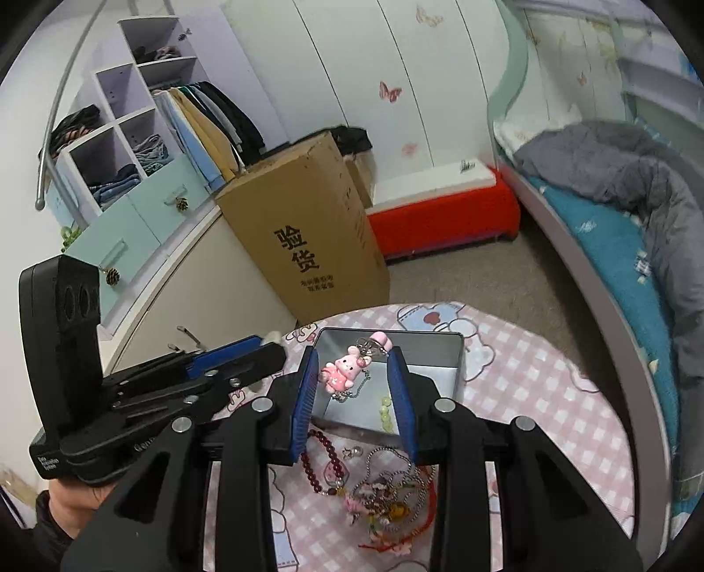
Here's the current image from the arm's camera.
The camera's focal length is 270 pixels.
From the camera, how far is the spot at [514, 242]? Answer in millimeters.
The estimated depth of the spot at [514, 242] from the camera is 1296 millimetres.
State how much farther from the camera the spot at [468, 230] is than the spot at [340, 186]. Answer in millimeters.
With the spot at [340, 186] set to zero depth, the spot at [468, 230] sits at 328 millimetres.
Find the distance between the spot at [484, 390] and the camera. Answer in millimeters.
In camera coordinates, the spot at [484, 390] has a depth of 229 millimetres.
